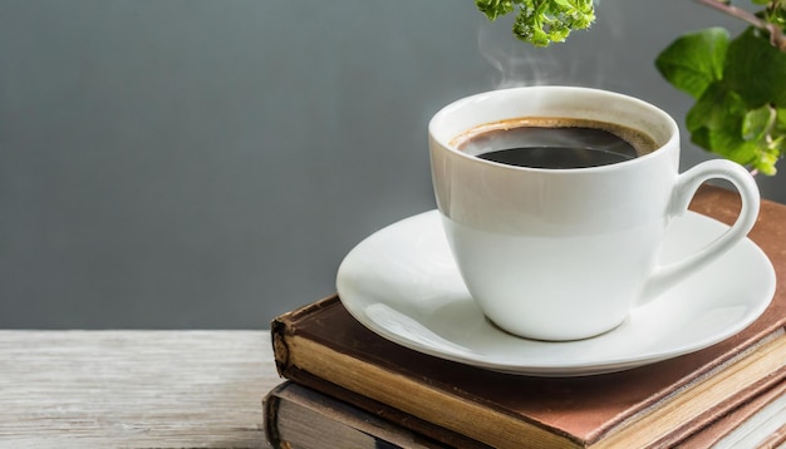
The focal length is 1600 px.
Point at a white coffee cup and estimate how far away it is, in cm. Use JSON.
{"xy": [569, 215], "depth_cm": 51.9}
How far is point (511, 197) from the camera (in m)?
0.521
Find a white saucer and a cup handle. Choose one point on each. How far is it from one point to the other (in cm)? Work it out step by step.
White saucer: pixel (457, 327), depth ≈ 55.8 cm
Cup handle: pixel (720, 242), depth ≈ 54.8 cm
Gap in the image plane ≈ 9.4 cm
Depth gap = 55.8 − 54.8 = 1.0 cm
Total distance = √(gap in the image plane² + depth gap²) = √(9.4² + 1.0²) = 9.5 cm
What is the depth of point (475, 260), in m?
0.545
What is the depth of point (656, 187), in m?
0.532
